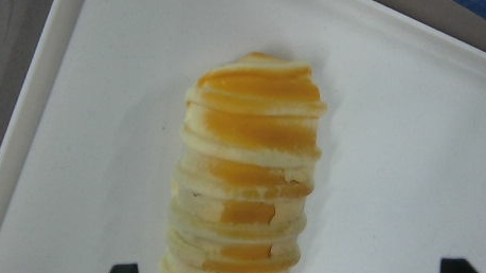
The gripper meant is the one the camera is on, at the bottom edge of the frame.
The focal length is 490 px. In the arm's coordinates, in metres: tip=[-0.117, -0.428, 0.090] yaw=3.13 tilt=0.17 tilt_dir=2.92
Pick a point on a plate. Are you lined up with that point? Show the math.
Plate: pixel (455, 158)
Going straight down, the gripper lands at: (256, 209)
Gap right in the picture ≈ 0.120 m
Gap up in the picture ≈ 0.003 m
Picture right, in the arm's axes = (cos(yaw), sin(yaw)) = (cos(3.13), sin(3.13)) = (-1.000, 0.012)
Picture up, in the arm's axes = (-sin(yaw), cos(yaw)) = (-0.012, -1.000)
Move = gap right × picture right + gap up × picture up = 0.120 × (-1.000, 0.012) + 0.003 × (-0.012, -1.000) = (-0.120, -0.002) m
Goal = tip + move = (-0.117, -0.428) + (-0.120, -0.002) = (-0.237, -0.430) m
Length of the move = √((-0.120)² + (-0.002)²) = 0.120 m
Lined up (within 0.02 m)? 0.120 ≥ 0.02, so no
